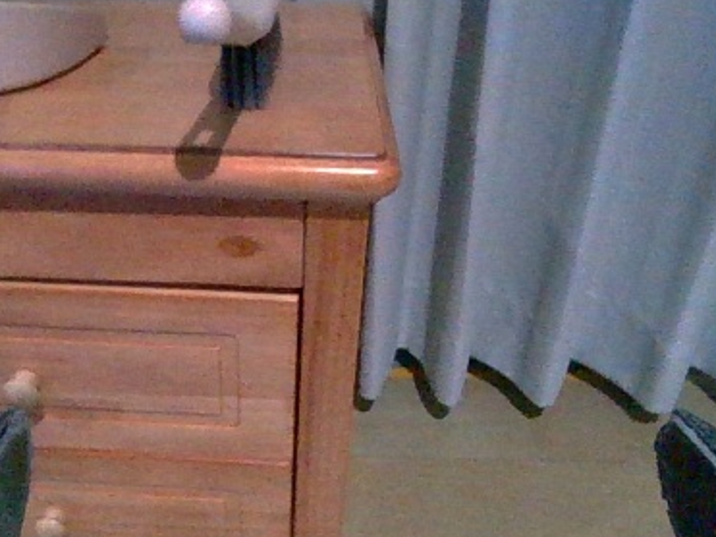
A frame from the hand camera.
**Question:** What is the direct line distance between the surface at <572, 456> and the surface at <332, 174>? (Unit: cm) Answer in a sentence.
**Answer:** As the crow flies, the surface at <572, 456> to the surface at <332, 174> is 69.6cm.

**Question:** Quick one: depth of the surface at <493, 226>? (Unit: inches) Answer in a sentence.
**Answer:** Looking through the camera, the surface at <493, 226> is about 36.1in away.

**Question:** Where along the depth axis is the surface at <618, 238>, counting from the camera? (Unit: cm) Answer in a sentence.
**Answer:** Seen from the camera, the surface at <618, 238> lies at a depth of 92.9cm.

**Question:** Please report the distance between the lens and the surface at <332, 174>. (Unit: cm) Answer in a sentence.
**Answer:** The surface at <332, 174> lies at roughly 42.1cm from the camera.

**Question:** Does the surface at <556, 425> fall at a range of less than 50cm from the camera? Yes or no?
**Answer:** No.

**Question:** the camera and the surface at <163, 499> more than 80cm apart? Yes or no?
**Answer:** No.

